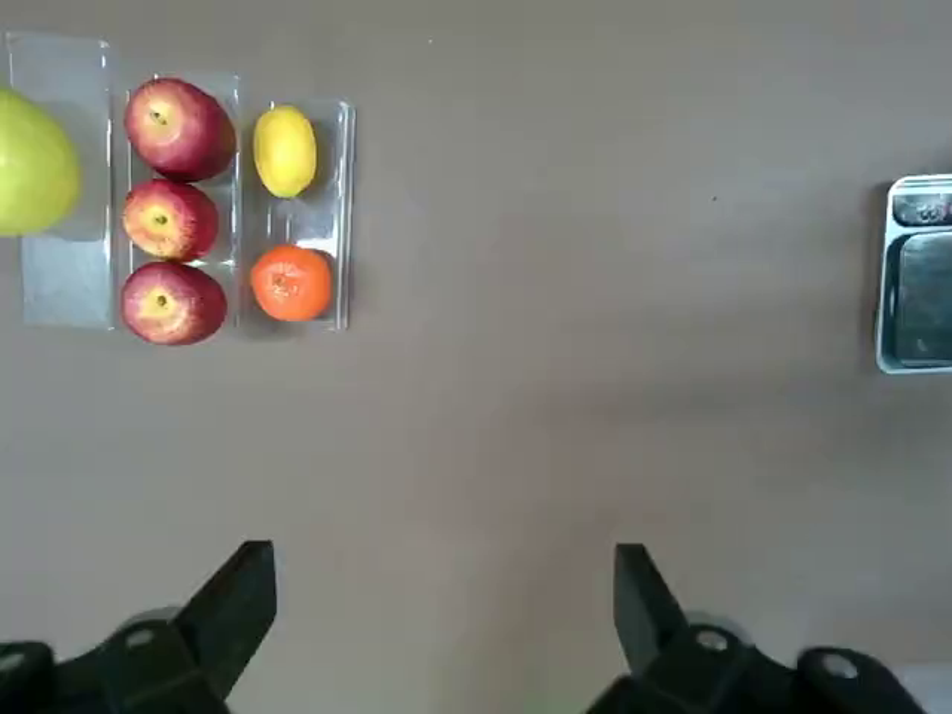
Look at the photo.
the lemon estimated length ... 8.3 centimetres.
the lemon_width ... 5.8 centimetres.
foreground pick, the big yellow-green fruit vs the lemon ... The big yellow-green fruit.
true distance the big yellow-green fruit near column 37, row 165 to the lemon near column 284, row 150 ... 19.1 centimetres.
